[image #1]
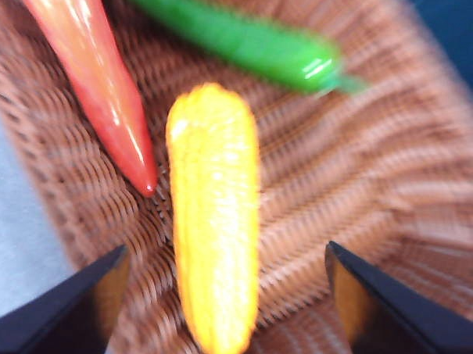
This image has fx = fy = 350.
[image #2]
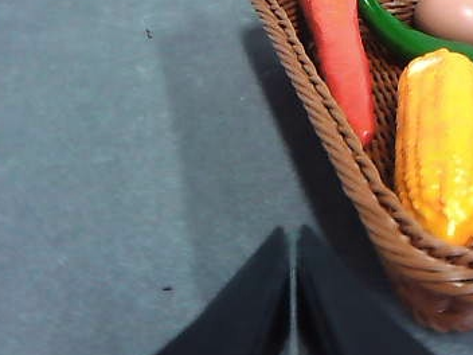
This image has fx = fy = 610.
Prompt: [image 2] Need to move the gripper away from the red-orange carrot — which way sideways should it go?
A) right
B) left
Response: B

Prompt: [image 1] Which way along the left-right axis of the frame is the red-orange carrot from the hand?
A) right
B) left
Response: B

